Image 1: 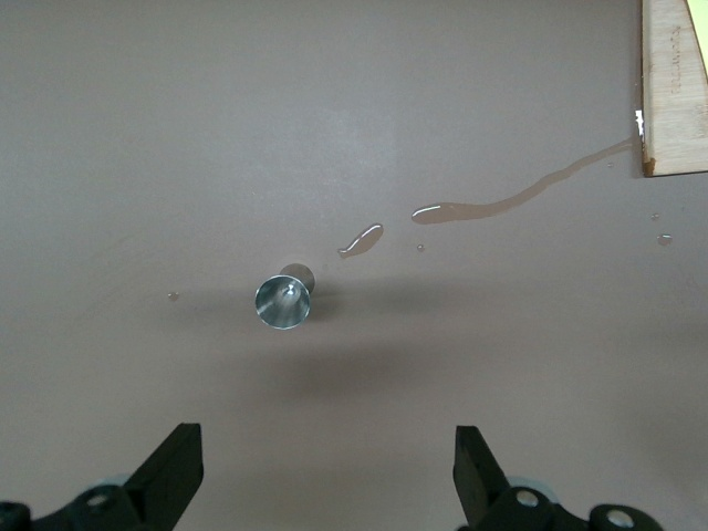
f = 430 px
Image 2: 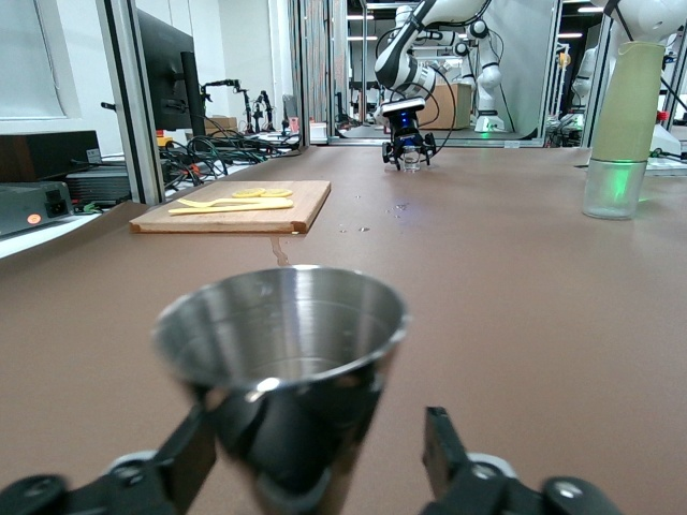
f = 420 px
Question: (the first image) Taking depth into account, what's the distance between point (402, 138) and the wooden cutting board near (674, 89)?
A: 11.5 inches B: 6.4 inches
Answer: A

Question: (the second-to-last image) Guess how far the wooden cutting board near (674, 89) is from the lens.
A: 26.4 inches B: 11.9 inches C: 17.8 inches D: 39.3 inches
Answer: C

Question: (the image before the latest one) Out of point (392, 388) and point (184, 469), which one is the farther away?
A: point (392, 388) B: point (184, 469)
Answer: A

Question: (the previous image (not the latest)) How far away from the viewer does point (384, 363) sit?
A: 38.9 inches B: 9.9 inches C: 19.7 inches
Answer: C

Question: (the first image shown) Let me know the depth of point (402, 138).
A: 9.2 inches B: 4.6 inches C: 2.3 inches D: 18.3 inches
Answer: D

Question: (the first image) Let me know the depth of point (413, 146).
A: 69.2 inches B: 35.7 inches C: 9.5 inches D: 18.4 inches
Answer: D

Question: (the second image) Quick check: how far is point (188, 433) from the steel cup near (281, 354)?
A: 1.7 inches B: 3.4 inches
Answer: A

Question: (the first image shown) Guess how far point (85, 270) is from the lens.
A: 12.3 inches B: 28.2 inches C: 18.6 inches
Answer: C

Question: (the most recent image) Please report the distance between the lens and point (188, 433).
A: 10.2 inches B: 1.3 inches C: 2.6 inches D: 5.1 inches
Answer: D

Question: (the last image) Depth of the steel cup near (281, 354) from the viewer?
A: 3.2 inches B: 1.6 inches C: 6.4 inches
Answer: C

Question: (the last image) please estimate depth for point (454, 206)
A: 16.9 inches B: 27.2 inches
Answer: B

